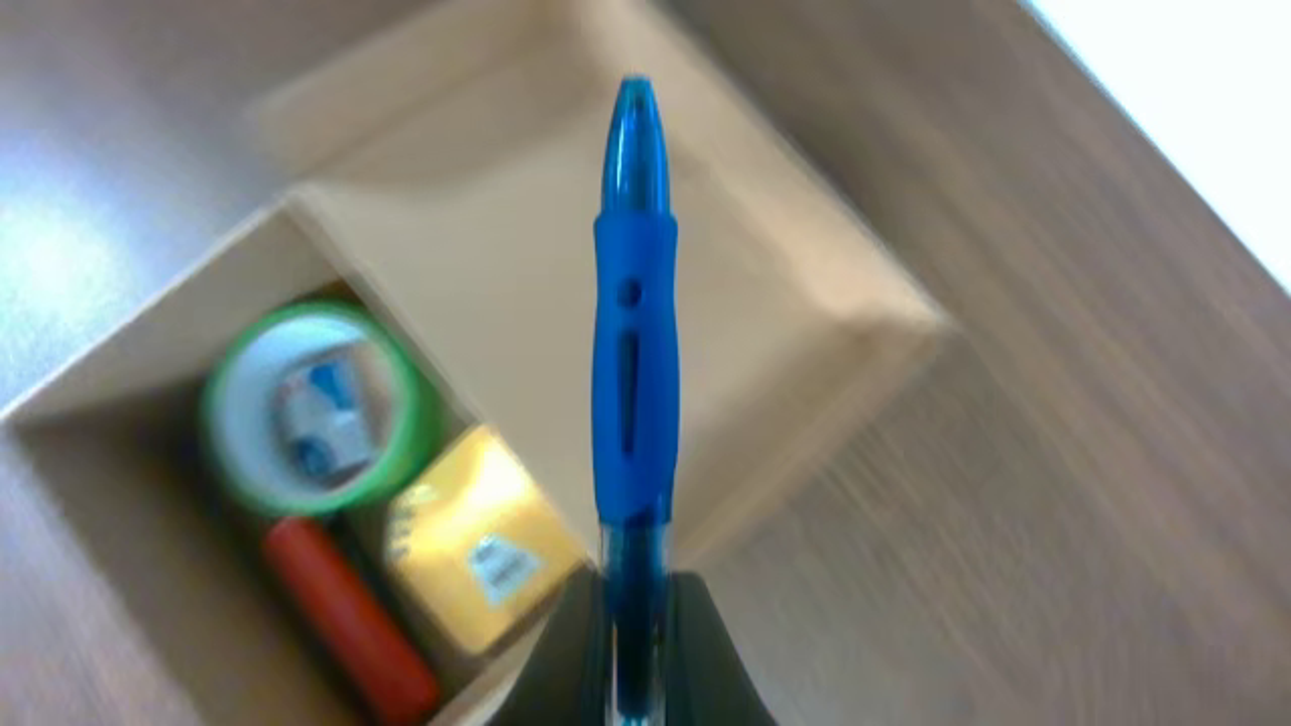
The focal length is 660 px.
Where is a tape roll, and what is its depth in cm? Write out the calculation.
Location: (311, 329)
Endpoints: (220, 477), (406, 353)
Apparent size = sqrt((406 - 220)^2 + (477 - 353)^2) = 224 px
True size: about 9.4 cm
Distance from the camera = focal length * true size / apparent size = 660 * 9.4 / 224 = 27.7 cm
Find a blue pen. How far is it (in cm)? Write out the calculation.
Location: (634, 349)
Endpoints: (594, 400), (678, 400)
Apparent size = 678 - 594 = 84 px
True size: about 1.1 cm
Distance from the camera = focal length * true size / apparent size = 660 * 1.1 / 84 = 8.6 cm
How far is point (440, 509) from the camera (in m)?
0.300
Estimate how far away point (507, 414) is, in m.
0.229
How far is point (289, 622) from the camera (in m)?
0.291
